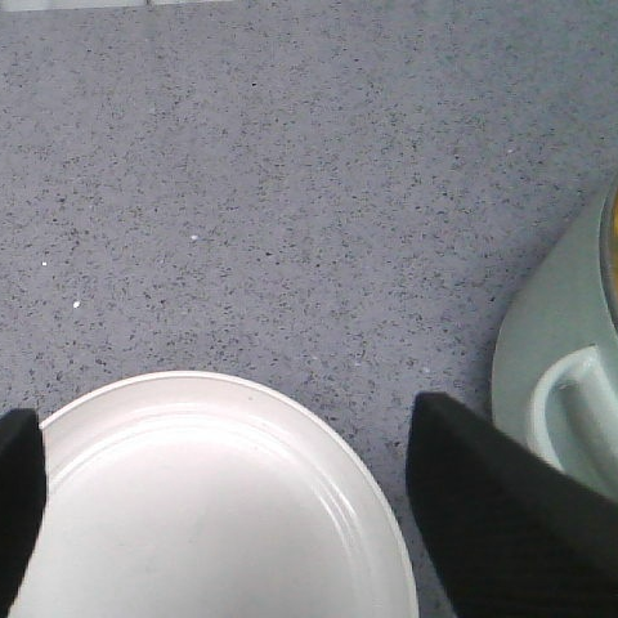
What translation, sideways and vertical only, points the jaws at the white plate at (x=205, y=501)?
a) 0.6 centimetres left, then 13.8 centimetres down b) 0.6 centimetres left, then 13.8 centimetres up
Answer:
a) 0.6 centimetres left, then 13.8 centimetres down
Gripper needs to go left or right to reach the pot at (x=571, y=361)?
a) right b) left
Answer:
a) right
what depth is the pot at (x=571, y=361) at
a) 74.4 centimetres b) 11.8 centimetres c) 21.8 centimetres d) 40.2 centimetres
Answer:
c) 21.8 centimetres
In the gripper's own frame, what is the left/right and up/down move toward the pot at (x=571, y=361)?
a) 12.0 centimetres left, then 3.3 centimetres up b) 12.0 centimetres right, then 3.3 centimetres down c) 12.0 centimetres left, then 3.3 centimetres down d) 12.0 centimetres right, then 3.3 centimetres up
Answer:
b) 12.0 centimetres right, then 3.3 centimetres down
